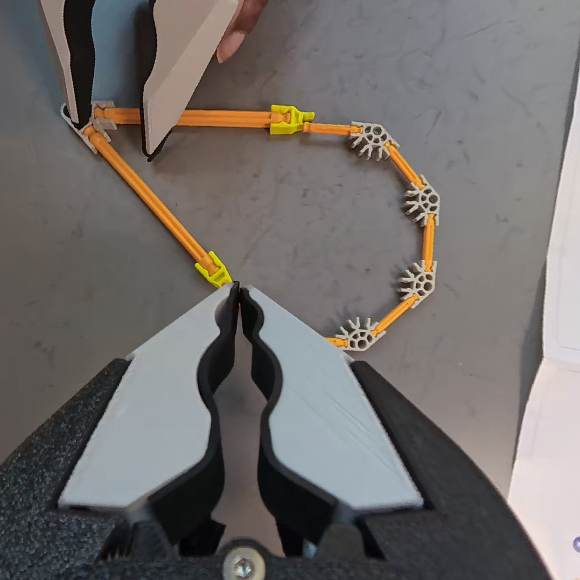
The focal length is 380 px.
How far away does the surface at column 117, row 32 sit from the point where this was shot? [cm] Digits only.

17.8

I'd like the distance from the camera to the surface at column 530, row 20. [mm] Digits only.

199

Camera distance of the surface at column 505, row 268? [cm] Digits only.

18.0

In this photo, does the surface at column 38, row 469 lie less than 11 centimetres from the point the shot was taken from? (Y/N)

Y

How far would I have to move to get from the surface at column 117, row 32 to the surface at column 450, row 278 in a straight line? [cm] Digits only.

18.8

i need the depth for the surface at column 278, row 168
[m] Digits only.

0.177

